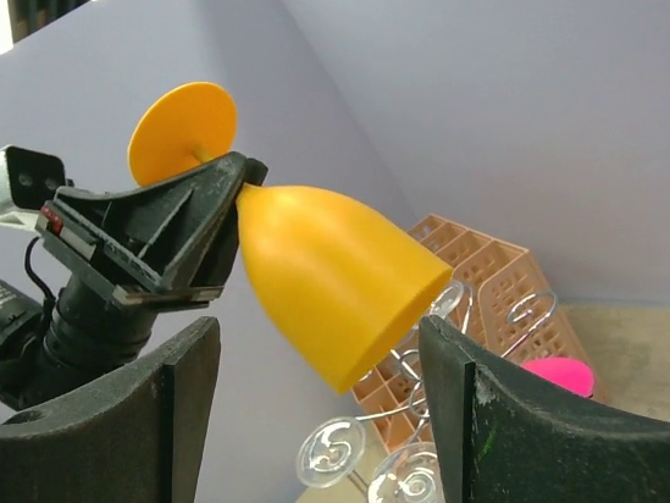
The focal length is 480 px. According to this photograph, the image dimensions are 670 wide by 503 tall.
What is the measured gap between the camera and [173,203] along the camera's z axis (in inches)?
10.43

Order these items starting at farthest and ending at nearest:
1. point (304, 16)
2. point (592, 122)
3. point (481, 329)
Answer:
1. point (304, 16)
2. point (592, 122)
3. point (481, 329)

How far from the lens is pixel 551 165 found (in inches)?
30.43

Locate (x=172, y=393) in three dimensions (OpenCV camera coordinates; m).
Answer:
(-0.035, 0.030, 0.100)

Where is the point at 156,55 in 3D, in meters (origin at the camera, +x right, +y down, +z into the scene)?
(-0.317, -0.348, 0.856)

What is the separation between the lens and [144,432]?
85 millimetres

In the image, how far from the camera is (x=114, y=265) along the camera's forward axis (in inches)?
10.43

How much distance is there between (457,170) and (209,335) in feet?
2.804

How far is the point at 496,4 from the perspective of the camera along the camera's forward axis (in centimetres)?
66.7

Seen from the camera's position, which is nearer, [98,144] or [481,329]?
[481,329]

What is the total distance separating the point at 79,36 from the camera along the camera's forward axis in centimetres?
80.2

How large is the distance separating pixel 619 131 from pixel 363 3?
1.483ft

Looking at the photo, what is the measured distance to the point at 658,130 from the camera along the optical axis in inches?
24.69

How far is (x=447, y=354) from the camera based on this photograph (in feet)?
0.383

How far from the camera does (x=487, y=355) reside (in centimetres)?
10.8

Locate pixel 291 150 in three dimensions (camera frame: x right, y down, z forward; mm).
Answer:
(-88, -200, 966)

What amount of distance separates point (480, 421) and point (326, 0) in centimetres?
91.8

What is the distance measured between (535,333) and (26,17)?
11.480 feet

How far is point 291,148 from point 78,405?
0.919m

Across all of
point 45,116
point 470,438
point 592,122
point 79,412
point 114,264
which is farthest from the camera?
point 45,116

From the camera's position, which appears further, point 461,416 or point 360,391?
point 360,391

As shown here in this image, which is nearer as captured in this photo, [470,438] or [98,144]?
[470,438]

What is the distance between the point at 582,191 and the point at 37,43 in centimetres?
90.7
